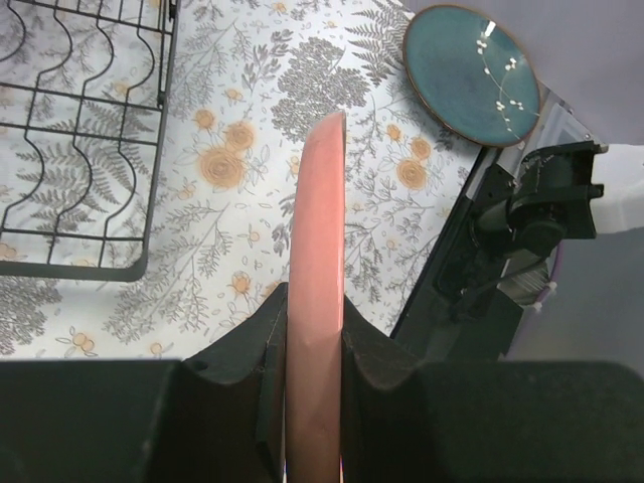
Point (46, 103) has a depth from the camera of 35.4cm.
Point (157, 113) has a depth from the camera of 38.5cm.
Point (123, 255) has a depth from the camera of 34.0cm.
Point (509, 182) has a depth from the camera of 50.1cm.
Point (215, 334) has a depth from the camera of 34.6cm.
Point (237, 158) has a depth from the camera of 40.0cm.
